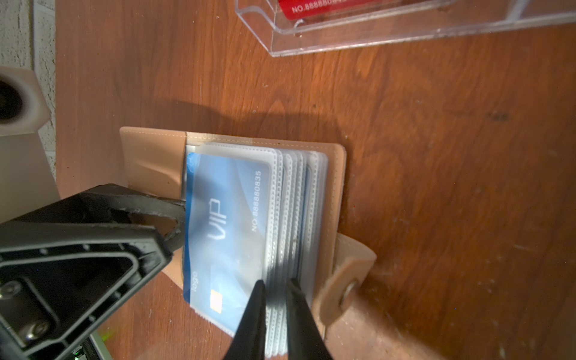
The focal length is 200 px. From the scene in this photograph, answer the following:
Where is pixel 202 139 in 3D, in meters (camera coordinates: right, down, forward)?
(-0.051, -0.023, 0.136)

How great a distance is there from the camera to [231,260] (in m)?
0.099

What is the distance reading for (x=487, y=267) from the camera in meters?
0.072

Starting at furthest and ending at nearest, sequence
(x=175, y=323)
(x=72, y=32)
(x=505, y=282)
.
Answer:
(x=72, y=32), (x=175, y=323), (x=505, y=282)

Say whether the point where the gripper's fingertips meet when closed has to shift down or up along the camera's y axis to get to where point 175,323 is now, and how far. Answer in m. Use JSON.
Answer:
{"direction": "down", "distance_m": 0.075}

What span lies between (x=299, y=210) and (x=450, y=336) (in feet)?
0.242

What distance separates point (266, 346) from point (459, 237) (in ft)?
0.290

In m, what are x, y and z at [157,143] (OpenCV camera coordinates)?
(-0.089, -0.023, 0.149)

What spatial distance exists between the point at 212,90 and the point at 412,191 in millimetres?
135

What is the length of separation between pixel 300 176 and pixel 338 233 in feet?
0.116

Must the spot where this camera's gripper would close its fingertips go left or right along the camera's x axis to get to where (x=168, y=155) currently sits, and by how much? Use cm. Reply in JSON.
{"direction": "left", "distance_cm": 7.8}

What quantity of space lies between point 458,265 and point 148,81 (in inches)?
10.03

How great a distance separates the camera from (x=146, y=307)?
0.703ft

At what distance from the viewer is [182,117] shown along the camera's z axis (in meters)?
0.166

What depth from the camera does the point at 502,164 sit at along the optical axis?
0.069 meters

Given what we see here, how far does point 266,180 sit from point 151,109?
0.168 metres

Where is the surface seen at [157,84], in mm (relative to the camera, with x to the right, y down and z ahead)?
(-111, -79, 185)

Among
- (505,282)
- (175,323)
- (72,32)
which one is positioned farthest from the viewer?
(72,32)

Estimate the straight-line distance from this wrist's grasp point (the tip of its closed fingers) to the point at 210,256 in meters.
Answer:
0.040

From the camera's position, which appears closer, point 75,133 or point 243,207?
point 243,207

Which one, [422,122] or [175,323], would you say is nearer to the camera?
[422,122]

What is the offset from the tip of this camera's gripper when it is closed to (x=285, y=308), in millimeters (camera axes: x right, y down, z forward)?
(2, 4, -5)

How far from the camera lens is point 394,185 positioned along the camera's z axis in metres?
0.086

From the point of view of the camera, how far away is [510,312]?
0.229 ft

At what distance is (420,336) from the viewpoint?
0.084 m

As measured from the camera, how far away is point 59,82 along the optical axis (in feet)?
1.152

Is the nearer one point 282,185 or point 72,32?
point 282,185
